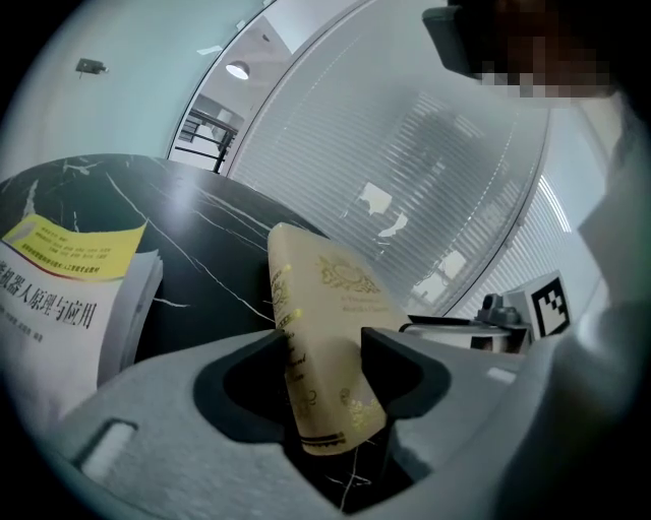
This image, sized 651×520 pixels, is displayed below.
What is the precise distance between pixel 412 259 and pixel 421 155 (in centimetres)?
35.3

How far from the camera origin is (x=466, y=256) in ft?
1.41

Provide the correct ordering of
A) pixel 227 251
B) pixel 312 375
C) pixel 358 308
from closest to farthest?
1. pixel 312 375
2. pixel 358 308
3. pixel 227 251

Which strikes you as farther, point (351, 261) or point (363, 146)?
point (363, 146)

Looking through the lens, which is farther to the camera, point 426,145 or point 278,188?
point 278,188

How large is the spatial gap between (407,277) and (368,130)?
0.53 meters

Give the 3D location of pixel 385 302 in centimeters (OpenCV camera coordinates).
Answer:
(6.4, 4.8, 15.6)

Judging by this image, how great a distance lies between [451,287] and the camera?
0.47m

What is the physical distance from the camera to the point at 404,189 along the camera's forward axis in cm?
44.4

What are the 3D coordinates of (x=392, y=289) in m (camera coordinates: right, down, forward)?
(0.244, 0.117, 0.530)

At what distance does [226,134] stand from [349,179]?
6.288ft

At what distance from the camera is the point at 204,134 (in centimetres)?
113.8

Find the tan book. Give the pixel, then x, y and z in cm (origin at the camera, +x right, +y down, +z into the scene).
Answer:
(327, 306), at (0.1, 3.7, 11.4)

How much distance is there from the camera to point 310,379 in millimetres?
74

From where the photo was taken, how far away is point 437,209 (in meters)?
0.43

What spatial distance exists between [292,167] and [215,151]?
1.76 m

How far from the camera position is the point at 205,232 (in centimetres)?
18.2

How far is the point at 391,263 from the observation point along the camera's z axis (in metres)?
0.51
